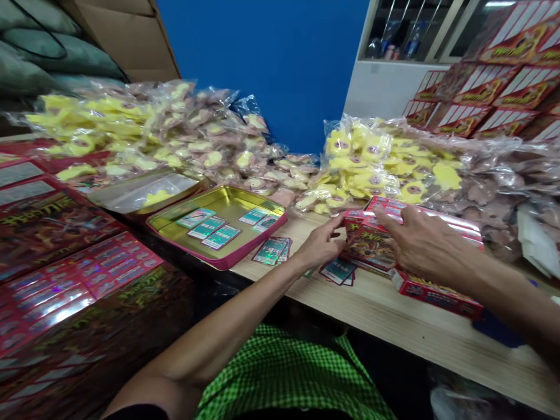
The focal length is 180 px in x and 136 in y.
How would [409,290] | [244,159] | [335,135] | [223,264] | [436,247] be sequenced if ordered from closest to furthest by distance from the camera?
[436,247] < [409,290] < [223,264] < [335,135] < [244,159]

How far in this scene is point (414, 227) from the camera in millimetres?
217

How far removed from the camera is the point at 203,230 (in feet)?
1.645

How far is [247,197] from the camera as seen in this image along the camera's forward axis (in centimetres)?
62.0

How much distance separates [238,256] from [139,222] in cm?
28.6

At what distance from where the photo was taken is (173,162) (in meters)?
0.664

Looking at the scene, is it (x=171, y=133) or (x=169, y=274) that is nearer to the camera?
(x=169, y=274)

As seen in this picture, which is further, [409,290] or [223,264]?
[223,264]

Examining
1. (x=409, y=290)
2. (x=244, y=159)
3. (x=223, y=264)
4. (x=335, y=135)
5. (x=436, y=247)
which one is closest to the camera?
(x=436, y=247)

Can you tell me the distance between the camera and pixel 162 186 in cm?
54.3

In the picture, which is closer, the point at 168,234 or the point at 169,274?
the point at 169,274

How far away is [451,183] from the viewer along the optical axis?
0.450 meters

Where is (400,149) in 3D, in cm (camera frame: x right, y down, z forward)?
(35.9, -23.7, 50.0)

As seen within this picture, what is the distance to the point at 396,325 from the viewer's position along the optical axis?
29.8cm

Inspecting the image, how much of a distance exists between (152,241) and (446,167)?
0.848m

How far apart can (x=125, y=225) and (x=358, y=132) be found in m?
0.649

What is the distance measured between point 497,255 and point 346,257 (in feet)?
1.438

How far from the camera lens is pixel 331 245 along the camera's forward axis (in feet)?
0.949

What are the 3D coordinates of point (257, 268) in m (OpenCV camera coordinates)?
(-0.047, 0.172, 0.417)

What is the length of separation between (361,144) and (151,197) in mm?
586

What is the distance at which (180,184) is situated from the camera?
2.006 ft

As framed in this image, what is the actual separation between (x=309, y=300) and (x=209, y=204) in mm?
464

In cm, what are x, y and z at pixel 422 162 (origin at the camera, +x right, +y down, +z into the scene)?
(44.1, -19.5, 50.9)
